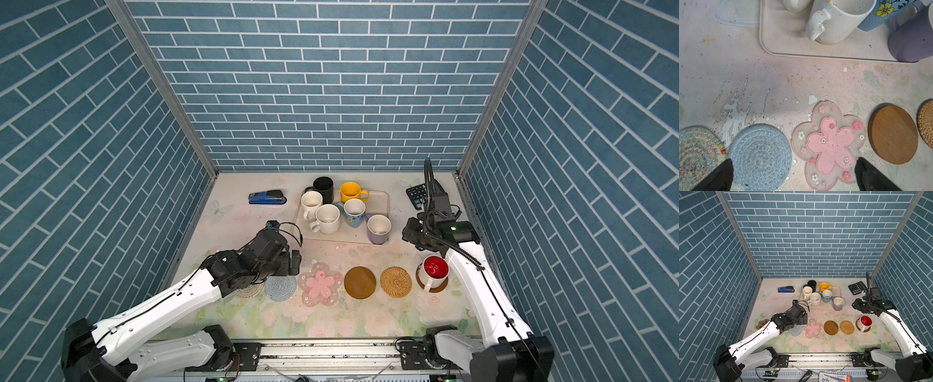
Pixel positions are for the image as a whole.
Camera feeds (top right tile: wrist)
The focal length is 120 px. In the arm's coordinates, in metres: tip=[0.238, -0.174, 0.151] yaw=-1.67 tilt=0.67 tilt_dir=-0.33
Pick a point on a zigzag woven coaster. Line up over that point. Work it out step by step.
Zigzag woven coaster: at (687, 158)
Spot straight below the gripper: (779, 134)
Gap right in the picture ≈ -0.148 m
Gap up in the picture ≈ -0.032 m
Picture right, in the arm's axes = (cos(yaw), sin(yaw)) = (cos(-1.67), sin(-1.67)) = (-0.099, -0.995)
Picture up, in the arm's axes = (-sin(yaw), cos(yaw)) = (0.995, -0.099)
Move = gap right × picture right + gap up × picture up = -0.148 × (-0.099, -0.995) + (-0.032) × (0.995, -0.099) = (-0.017, 0.150) m
New position = tip + move = (0.238, -0.174) + (-0.017, 0.150) = (0.221, -0.024) m
Distance to move = √((-0.017)² + 0.150²) = 0.151 m
Lined up already (within 0.02 m)? 0.151 ≥ 0.02, so no
